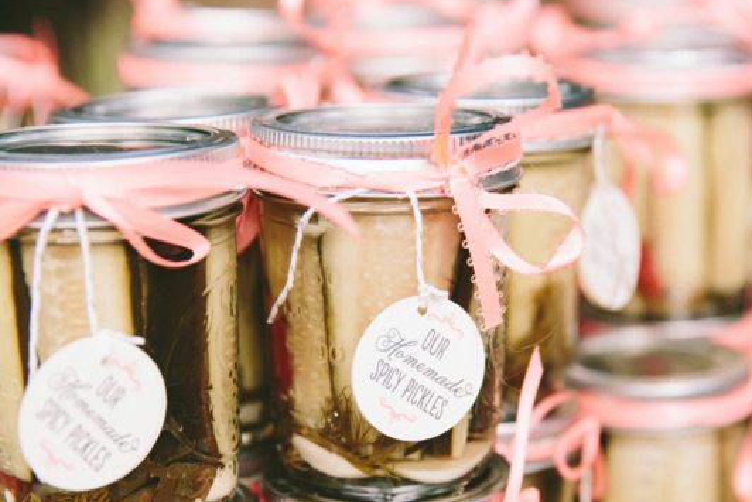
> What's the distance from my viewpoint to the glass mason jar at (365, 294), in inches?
19.8 in
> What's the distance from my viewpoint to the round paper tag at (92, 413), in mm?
469 mm
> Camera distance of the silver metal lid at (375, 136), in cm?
49.8 cm
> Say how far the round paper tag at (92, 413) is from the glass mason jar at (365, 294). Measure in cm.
8.6 cm
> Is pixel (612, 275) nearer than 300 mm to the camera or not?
no
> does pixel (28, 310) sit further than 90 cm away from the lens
no
